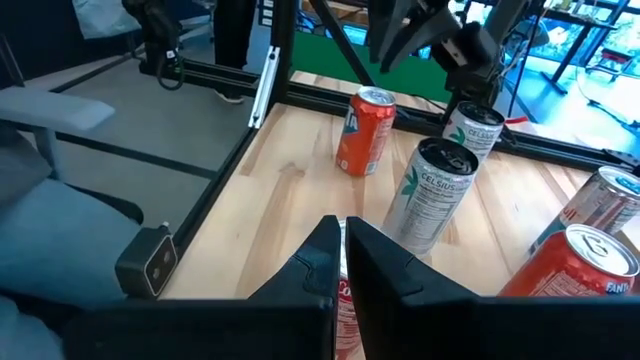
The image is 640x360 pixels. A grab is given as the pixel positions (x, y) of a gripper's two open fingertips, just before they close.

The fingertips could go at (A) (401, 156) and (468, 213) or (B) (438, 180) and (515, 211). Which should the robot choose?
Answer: A

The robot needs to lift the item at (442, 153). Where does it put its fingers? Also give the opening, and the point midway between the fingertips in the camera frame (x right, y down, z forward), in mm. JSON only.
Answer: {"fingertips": [[396, 163], [476, 199]], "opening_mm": 78, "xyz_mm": [108, 3, 301]}

